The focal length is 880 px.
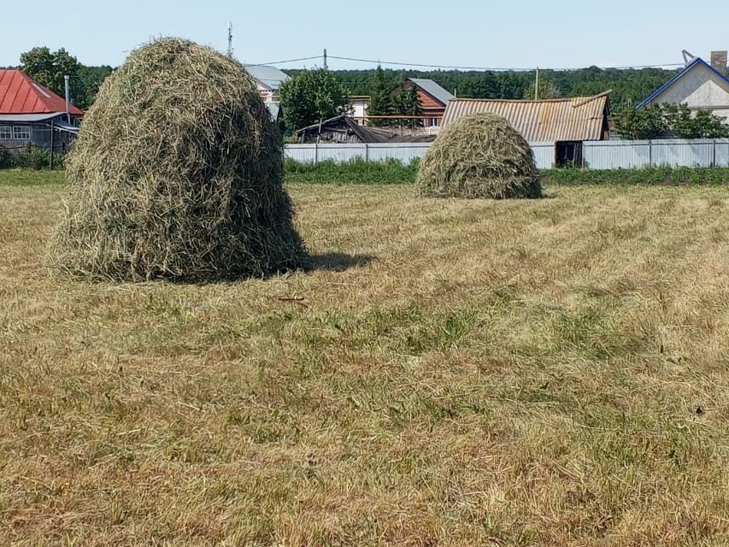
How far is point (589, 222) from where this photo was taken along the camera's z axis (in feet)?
51.7

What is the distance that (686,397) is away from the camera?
5.61 meters

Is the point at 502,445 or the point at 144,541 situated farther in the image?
the point at 502,445

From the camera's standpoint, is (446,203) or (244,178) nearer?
(244,178)

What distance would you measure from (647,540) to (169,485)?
220cm

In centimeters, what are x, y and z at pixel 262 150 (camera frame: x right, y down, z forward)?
(-114, -138, 996)

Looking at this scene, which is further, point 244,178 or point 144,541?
point 244,178

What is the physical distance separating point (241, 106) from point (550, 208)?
10.4 m

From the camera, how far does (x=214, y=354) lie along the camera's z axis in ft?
21.7

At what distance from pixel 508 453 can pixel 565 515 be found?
0.74 meters

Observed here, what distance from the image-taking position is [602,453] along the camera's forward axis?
4.63 m

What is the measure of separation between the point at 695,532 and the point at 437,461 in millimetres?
1320

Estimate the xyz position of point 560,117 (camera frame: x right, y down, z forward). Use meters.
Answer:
(9.12, -7.27, 41.00)

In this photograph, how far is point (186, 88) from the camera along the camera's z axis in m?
9.54

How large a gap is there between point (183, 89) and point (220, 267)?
1953mm

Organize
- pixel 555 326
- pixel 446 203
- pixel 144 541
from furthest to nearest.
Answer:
pixel 446 203, pixel 555 326, pixel 144 541

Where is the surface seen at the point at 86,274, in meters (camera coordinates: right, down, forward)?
(-2.99, 0.01, 9.57)

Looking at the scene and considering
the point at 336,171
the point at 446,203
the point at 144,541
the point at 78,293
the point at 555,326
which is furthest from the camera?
the point at 336,171

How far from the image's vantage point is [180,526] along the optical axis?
385 cm

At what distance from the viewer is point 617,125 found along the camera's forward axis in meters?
45.7

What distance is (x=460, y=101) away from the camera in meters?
43.0

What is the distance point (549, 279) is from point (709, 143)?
28690 millimetres

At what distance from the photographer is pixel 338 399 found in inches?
220
